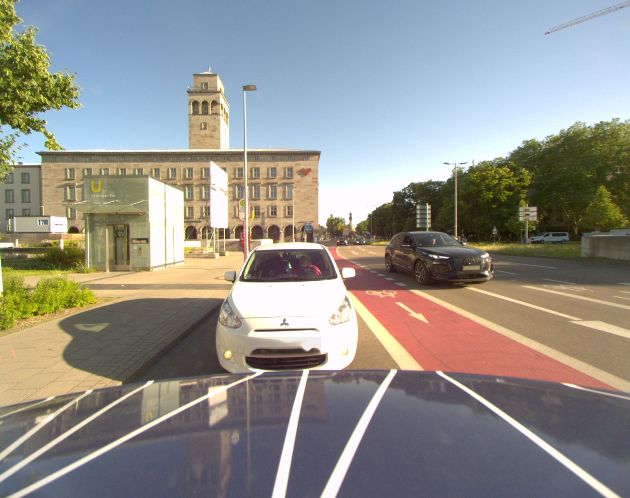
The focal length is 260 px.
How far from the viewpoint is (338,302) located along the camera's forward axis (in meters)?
3.14

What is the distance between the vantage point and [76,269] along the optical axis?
1243 cm

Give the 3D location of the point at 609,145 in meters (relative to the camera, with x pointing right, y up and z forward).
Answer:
(59.80, 21.08, 54.21)

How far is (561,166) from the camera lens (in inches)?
2227

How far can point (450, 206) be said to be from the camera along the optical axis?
55498 millimetres

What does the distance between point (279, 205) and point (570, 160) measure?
62.0 m

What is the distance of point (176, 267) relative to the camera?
13.6 m

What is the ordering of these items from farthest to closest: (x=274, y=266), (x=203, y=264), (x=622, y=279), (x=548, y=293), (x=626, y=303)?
(x=203, y=264), (x=622, y=279), (x=548, y=293), (x=626, y=303), (x=274, y=266)

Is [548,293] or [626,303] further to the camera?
[548,293]

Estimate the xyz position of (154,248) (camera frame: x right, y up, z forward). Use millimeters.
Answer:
(-7277, 47, 11422)

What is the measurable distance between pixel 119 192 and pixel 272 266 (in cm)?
1025

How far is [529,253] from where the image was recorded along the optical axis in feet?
52.5

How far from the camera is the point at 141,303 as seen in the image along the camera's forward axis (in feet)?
20.7

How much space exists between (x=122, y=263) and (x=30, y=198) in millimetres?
83522

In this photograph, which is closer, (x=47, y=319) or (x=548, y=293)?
(x=47, y=319)

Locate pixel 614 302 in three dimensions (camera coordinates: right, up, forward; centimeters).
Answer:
(673, -118, 614)

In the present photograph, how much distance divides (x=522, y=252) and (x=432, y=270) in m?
13.8

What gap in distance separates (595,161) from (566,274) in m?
67.5

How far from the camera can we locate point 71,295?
587 centimetres

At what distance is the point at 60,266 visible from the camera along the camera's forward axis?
1315 cm

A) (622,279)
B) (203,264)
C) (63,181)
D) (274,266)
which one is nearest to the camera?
(274,266)

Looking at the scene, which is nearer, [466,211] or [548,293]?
[548,293]

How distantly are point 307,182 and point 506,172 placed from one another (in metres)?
39.6
